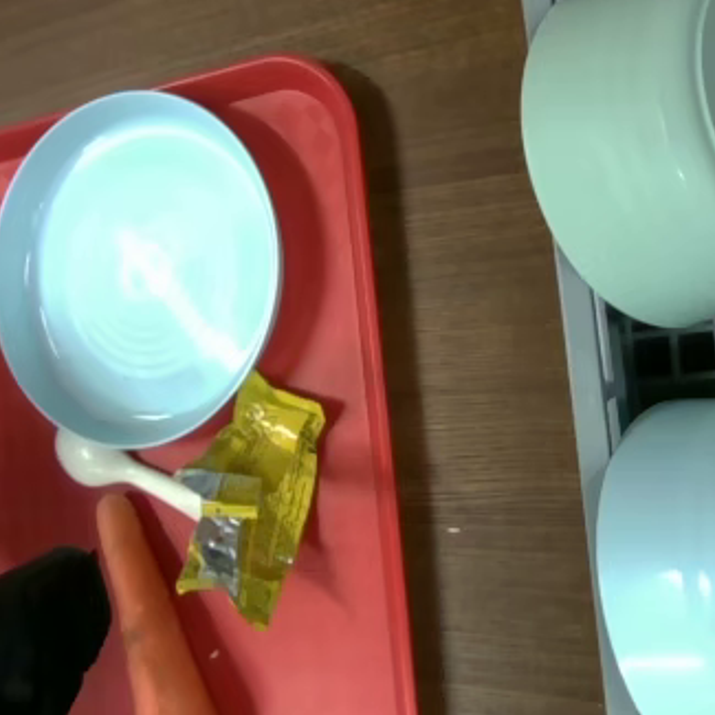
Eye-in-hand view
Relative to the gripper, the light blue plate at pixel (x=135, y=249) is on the left.
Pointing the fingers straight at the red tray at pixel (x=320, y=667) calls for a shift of 0.056 metres to the left and 0.227 metres down.
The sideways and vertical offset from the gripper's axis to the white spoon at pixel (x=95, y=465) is 0.183 metres to the left and 0.158 metres down.
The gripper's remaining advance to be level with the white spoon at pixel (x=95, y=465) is 0.242 metres.
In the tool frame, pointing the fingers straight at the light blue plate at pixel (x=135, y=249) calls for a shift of 0.163 metres to the left and 0.053 metres down.
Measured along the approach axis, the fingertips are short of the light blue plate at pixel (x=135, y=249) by 0.294 metres.
